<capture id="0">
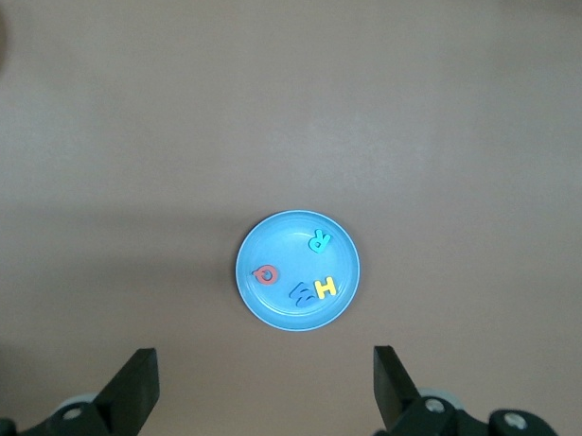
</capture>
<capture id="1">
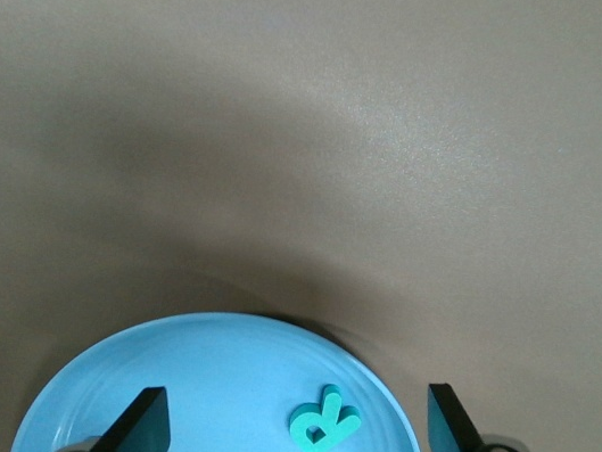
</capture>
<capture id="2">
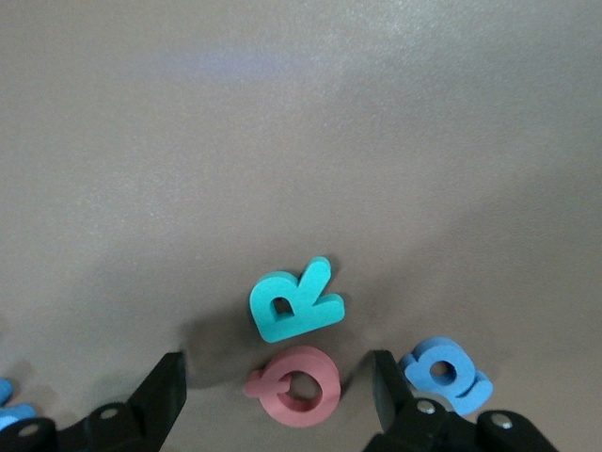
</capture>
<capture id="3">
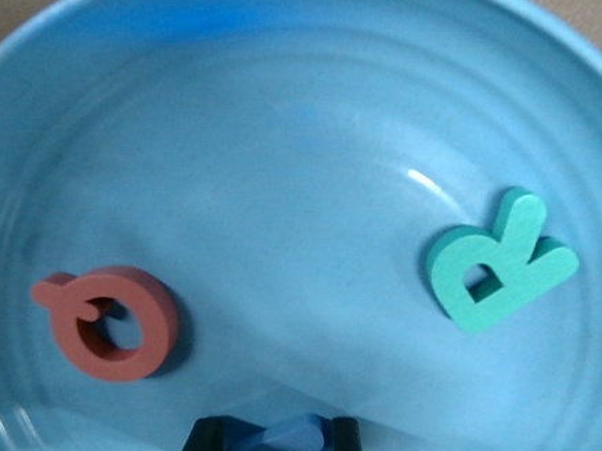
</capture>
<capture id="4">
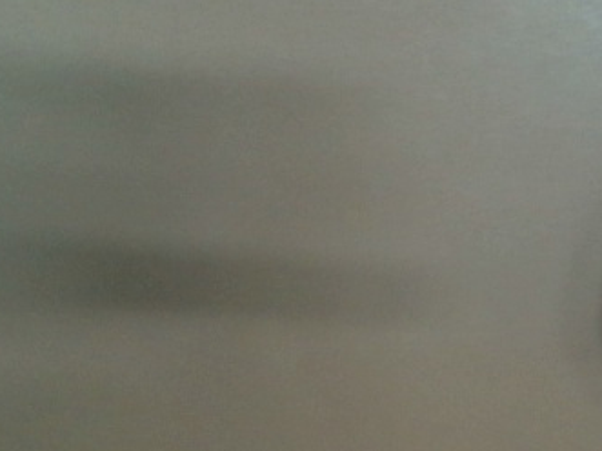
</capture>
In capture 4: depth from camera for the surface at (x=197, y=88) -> In camera coordinates, the surface at (x=197, y=88) has a depth of 0.380 meters.
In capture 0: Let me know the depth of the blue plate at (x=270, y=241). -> The depth of the blue plate at (x=270, y=241) is 0.596 meters.
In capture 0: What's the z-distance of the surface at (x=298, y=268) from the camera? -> Relative to the camera, the surface at (x=298, y=268) sits at a depth of 0.602 meters.
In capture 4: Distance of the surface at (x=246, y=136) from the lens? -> The surface at (x=246, y=136) lies at roughly 0.383 meters from the camera.
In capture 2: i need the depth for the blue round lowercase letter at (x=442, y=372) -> Seen from the camera, the blue round lowercase letter at (x=442, y=372) lies at a depth of 0.149 meters.
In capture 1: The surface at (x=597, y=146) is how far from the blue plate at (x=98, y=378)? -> The segment joining the blue plate at (x=98, y=378) and the surface at (x=597, y=146) has a length of 0.265 meters.
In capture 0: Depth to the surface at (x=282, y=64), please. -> The surface at (x=282, y=64) is at a depth of 0.573 meters.
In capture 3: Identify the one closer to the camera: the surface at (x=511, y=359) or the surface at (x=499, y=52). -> Measured from the camera, the closer of the surface at (x=511, y=359) and the surface at (x=499, y=52) is the surface at (x=499, y=52).
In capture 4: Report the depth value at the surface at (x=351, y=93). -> The distance between the camera and the surface at (x=351, y=93) comes out to 0.371 meters.
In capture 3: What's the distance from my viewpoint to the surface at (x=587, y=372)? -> Along the camera's viewing axis, the surface at (x=587, y=372) is 0.142 meters out.
